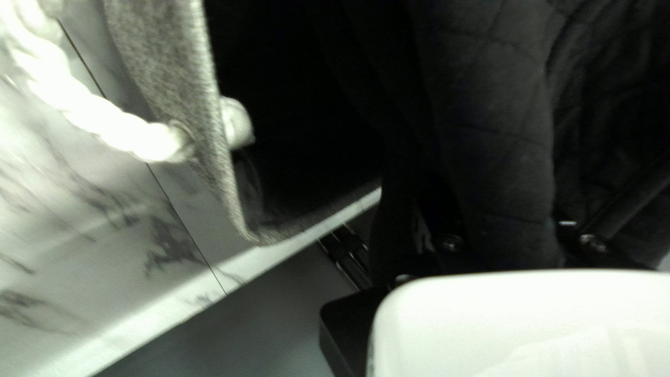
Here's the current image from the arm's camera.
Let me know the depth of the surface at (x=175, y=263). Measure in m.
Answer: It's about 0.345 meters away.
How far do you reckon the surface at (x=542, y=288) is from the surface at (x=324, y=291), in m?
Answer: About 0.391 meters.
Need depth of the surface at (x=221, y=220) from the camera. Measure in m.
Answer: It's 0.344 meters away.
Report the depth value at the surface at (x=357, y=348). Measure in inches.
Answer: Roughly 3.5 inches.
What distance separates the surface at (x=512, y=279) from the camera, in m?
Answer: The surface at (x=512, y=279) sits about 0.078 meters away.
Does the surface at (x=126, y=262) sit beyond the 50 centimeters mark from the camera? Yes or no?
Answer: no
